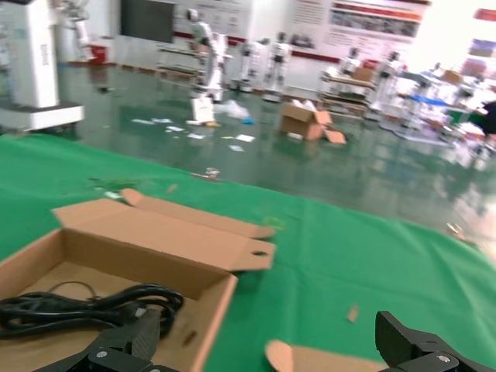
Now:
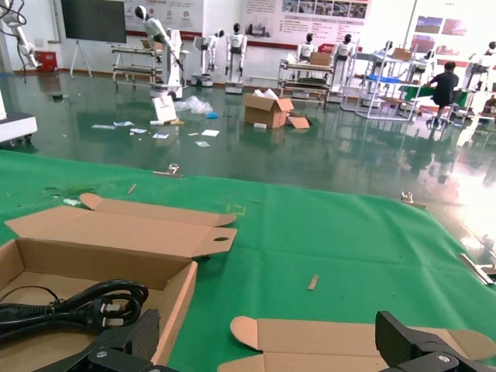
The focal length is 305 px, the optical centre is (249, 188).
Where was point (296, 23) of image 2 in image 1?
[342, 37]
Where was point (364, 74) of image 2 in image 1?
[407, 94]
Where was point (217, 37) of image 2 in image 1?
[261, 45]
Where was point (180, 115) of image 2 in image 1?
[217, 117]
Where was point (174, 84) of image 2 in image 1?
[214, 86]
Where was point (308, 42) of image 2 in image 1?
[351, 56]
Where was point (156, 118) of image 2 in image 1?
[193, 118]
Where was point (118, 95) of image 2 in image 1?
[159, 93]
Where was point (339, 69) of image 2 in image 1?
[381, 86]
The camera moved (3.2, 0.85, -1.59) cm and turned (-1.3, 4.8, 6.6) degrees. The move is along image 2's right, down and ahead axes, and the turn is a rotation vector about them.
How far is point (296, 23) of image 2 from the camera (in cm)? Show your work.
Match in image 1: (342, 37)
Lens distortion: small
Corrected for the turn = (342, 37) rotated by (1.3, -4.8, -6.6) degrees = (298, 23)
Shift in x = 298 - 296 = 2 px, too small to triangulate
Depth ≈ 532.1 cm
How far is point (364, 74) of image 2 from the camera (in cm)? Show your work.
Match in image 1: (407, 94)
Lens distortion: small
Corrected for the turn = (407, 94) rotated by (1.3, -4.8, -6.6) degrees = (365, 74)
Shift in x = 365 - 364 = 1 px, too small to triangulate
Depth ≈ 516.7 cm
